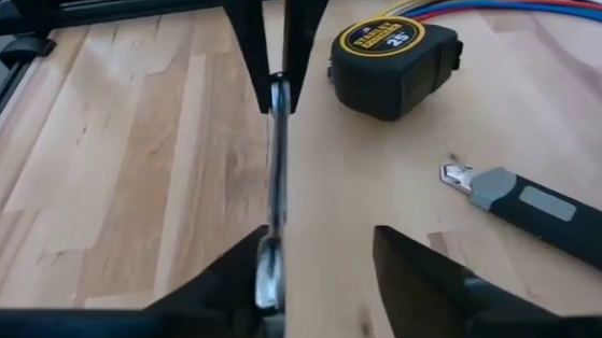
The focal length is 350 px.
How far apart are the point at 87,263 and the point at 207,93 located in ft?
0.58

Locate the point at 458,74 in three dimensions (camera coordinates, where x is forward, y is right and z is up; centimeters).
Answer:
(31.6, 14.1, 8.4)

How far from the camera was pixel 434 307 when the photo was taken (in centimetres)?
7.0

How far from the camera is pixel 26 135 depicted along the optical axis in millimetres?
312

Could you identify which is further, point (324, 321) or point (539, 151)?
point (539, 151)

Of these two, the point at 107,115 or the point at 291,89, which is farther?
the point at 107,115

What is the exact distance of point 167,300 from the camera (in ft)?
0.20

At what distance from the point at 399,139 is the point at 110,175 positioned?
9.14 inches

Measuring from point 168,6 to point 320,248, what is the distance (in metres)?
0.35

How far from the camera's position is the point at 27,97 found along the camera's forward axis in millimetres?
344

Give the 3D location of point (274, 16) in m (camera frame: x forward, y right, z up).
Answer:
(0.397, -0.031, 0.173)

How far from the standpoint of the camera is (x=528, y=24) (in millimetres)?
353

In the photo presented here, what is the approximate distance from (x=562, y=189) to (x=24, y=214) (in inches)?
15.42

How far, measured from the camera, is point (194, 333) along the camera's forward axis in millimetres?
41

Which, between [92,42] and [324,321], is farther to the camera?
[92,42]

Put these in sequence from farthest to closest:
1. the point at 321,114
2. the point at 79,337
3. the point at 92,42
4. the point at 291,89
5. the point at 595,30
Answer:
the point at 92,42 > the point at 595,30 > the point at 321,114 > the point at 291,89 > the point at 79,337

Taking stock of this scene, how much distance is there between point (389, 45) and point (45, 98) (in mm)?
330

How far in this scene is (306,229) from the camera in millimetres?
235

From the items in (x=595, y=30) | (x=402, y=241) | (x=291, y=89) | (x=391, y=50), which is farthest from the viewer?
(x=595, y=30)

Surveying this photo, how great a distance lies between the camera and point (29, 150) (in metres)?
0.30

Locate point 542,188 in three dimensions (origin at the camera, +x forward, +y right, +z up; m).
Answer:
(0.221, 0.152, -0.013)

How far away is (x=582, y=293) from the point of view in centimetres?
19.8

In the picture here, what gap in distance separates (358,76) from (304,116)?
0.06 m
